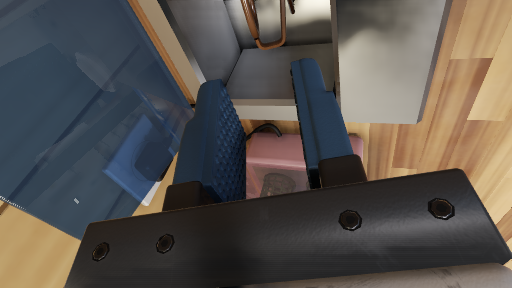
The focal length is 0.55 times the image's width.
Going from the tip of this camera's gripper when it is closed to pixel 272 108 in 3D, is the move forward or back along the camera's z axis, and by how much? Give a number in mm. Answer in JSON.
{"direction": "forward", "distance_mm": 61}

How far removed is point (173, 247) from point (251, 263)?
0.020 m

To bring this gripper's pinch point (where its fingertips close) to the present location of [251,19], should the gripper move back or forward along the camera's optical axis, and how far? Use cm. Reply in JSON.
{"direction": "forward", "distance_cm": 4.2}

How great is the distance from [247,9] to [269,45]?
0.032 m

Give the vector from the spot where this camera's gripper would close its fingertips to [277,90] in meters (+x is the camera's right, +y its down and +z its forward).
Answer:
(0.010, -0.017, 0.063)

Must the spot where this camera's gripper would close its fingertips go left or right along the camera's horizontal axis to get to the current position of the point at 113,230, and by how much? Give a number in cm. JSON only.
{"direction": "left", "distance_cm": 4.2}

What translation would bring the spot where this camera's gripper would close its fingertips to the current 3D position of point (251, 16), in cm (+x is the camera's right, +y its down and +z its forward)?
(-0.7, -5.7, 4.0)

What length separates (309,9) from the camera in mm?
197

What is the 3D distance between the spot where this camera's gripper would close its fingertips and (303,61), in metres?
0.028

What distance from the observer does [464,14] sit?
0.219 m

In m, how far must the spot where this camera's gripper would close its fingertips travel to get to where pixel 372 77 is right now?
0.063

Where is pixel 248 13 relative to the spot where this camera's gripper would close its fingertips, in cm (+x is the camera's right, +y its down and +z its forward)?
(-0.9, -5.8, 3.9)

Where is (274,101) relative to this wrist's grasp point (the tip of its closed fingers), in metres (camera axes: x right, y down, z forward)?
(0.008, -0.009, 0.058)

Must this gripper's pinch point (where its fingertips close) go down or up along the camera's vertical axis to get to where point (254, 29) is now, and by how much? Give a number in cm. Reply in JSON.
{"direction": "up", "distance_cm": 5.3}

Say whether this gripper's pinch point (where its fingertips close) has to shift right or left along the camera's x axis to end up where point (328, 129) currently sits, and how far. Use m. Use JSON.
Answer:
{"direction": "right", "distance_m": 0.017}

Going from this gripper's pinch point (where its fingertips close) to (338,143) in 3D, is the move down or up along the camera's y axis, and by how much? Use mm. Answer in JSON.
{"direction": "down", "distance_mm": 19}

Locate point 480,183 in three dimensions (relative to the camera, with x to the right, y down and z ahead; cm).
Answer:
(28.9, 5.1, 36.8)

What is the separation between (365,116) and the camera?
0.570 ft

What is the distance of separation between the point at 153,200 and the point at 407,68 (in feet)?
1.101

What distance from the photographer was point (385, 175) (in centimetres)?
41.0
